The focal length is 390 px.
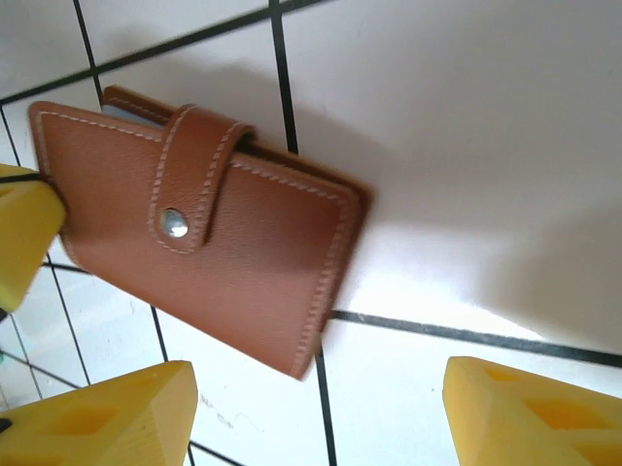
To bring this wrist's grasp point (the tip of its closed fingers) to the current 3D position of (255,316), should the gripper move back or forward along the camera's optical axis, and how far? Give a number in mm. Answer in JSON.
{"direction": "forward", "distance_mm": 36}

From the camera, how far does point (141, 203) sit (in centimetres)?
12.5

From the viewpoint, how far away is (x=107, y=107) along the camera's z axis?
5.23 inches

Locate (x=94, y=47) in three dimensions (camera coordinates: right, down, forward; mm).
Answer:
(-92, -81, 162)

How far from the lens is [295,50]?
11.5 centimetres

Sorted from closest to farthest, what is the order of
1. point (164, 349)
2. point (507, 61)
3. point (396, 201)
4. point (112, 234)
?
point (507, 61) → point (396, 201) → point (112, 234) → point (164, 349)

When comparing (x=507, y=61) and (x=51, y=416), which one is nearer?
(x=51, y=416)

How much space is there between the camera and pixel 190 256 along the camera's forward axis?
0.419 ft

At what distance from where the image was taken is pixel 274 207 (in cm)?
11.1

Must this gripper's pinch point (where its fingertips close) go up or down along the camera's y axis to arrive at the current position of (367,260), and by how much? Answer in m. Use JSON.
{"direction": "up", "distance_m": 0.027}

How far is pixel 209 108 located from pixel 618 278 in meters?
0.133

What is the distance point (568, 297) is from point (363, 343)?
2.51 inches

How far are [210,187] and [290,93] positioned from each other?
39 mm

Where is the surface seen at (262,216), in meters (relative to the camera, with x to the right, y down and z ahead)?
(-0.014, -0.006, 0.113)

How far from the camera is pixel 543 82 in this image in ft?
0.283

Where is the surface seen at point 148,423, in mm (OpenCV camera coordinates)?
(-30, 34, 69)

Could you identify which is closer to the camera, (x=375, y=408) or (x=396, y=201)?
(x=396, y=201)

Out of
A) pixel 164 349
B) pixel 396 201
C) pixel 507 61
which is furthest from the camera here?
pixel 164 349

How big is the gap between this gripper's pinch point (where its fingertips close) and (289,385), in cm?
7.4

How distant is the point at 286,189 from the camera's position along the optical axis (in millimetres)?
108

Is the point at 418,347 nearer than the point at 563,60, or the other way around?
the point at 563,60

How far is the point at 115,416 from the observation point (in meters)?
0.065

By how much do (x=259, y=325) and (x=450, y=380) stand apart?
6.5 cm

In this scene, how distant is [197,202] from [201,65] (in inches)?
2.15

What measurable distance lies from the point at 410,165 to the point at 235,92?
66 millimetres

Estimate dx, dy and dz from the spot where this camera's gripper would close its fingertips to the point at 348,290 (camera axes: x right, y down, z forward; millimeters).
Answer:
(11, -16, 38)

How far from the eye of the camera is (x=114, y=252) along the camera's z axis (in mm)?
141
